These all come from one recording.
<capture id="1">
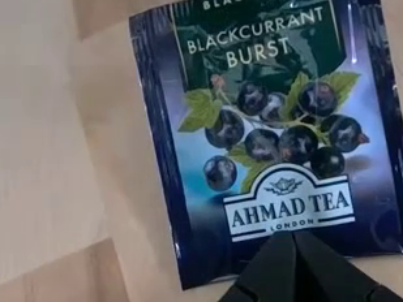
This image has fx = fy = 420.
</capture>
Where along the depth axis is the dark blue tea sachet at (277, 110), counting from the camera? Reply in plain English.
From the viewpoint of this photo, the dark blue tea sachet at (277, 110) is 106 millimetres away.
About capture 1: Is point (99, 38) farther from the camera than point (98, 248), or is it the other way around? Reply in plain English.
Of point (99, 38) and point (98, 248), the more distant from the viewpoint is point (99, 38).
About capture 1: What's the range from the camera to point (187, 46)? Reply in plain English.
Point (187, 46) has a depth from the camera of 115 millimetres.
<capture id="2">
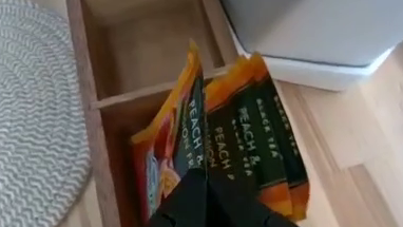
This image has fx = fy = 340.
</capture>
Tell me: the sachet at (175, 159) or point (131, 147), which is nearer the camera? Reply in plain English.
Out of the sachet at (175, 159) and point (131, 147), closest to the camera is the sachet at (175, 159).
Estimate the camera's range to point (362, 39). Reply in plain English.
The estimated depth of point (362, 39) from the camera is 163 millimetres.
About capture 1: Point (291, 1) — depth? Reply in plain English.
The camera depth at point (291, 1) is 107 millimetres.
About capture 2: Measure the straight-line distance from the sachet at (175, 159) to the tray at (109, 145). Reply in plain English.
The distance separating the sachet at (175, 159) and the tray at (109, 145) is roughly 41 millimetres.
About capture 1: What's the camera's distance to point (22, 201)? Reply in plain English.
Point (22, 201) lies at roughly 132 millimetres from the camera.
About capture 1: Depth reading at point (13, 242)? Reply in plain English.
Point (13, 242) lies at roughly 128 millimetres from the camera.
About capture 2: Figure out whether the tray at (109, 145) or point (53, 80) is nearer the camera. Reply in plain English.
From the camera's viewpoint, the closer of point (53, 80) and the tray at (109, 145) is the tray at (109, 145).
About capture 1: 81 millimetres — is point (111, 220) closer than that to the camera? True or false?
False
